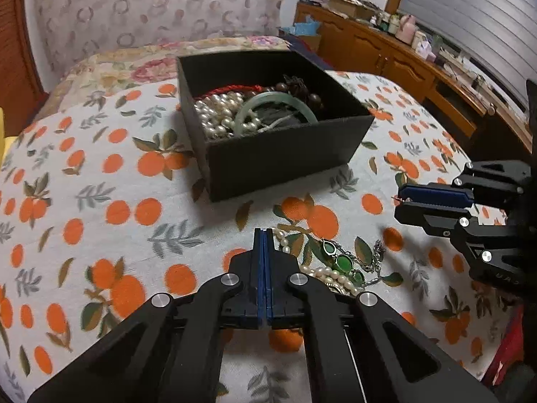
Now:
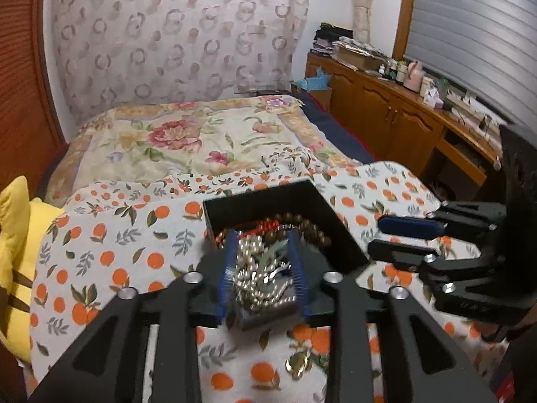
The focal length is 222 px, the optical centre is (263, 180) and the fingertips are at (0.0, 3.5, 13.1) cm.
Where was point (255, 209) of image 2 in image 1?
[237, 74]
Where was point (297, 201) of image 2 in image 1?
[283, 69]
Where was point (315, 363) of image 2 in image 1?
[316, 255]
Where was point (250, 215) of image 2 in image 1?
[232, 80]
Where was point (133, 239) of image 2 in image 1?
[98, 122]
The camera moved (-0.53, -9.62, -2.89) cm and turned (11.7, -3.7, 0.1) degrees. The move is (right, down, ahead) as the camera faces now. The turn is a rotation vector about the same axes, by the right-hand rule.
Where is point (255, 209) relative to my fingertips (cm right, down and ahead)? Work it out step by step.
Match in image 1: (237, 74)
Lens distortion: too large to triangulate
Depth by eye ≈ 25.3 cm
Right of the camera = (x - centre x) · depth / focal length = (255 - 263) · 25.3 / 222 = -0.9 cm
Down from the camera = (y - centre y) · depth / focal length = (209 - 180) · 25.3 / 222 = 3.3 cm
Offset = (right, down, depth) - fingertips = (-0.9, 3.3, 25.3) - (0.0, 3.5, 13.1) = (-0.9, -0.2, 12.2) cm
Between the fingers? no
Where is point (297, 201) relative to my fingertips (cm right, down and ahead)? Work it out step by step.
Match in image 1: (283, 69)
Lens distortion: too large to triangulate
Depth by eye ≈ 27.1 cm
Right of the camera = (x - centre x) · depth / focal length = (297 - 263) · 27.1 / 222 = 4.2 cm
Down from the camera = (y - centre y) · depth / focal length = (201 - 180) · 27.1 / 222 = 2.6 cm
Offset = (right, down, depth) - fingertips = (4.2, 2.6, 27.1) - (0.0, 3.5, 13.1) = (4.2, -0.9, 14.0) cm
Between the fingers? no
